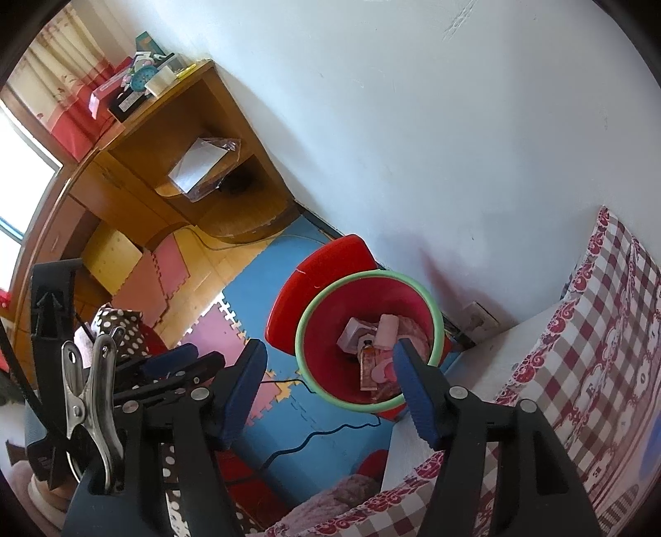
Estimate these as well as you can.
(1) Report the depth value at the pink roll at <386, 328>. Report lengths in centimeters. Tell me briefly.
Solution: Close to 54.8cm.
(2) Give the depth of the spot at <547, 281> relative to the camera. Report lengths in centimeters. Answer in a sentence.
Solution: It's 26.0cm away.
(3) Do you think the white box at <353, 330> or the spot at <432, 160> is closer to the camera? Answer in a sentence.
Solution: The spot at <432, 160> is in front.
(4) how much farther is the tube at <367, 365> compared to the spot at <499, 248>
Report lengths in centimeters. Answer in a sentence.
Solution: The gap is 21.8cm.
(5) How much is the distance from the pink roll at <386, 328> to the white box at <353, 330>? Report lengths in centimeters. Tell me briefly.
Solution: 7.4cm
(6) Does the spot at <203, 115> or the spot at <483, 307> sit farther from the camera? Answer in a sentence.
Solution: The more distant is the spot at <203, 115>.
